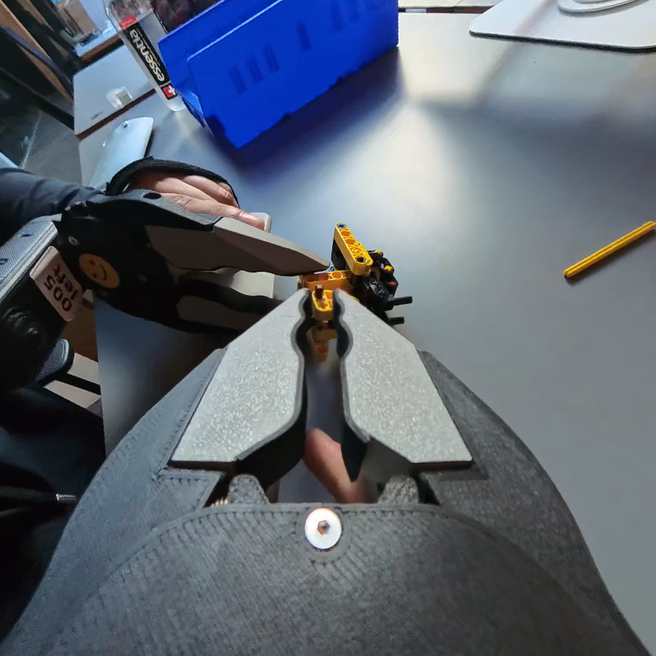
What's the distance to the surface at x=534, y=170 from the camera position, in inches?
approx. 8.7 inches
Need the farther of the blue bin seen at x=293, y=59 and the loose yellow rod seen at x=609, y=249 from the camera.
the blue bin
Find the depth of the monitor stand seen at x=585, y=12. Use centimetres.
approx. 29.7 centimetres
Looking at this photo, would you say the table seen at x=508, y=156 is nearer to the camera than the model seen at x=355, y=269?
no
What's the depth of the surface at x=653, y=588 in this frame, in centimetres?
approx. 10.9 centimetres
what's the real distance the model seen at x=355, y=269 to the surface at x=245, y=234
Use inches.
approx. 2.4 inches
